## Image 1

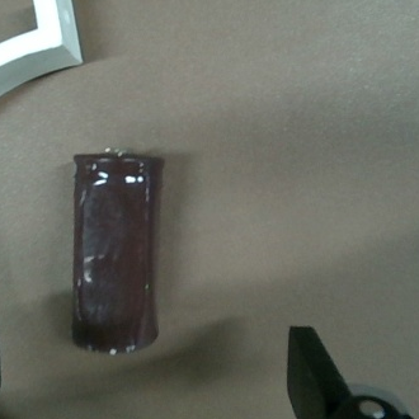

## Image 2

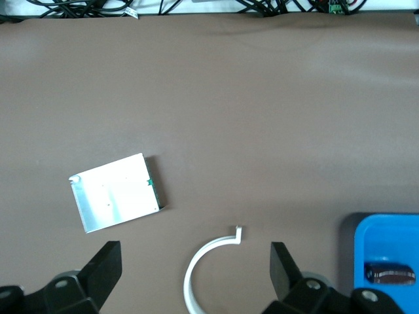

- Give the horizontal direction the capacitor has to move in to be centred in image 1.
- right
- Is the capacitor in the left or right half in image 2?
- right
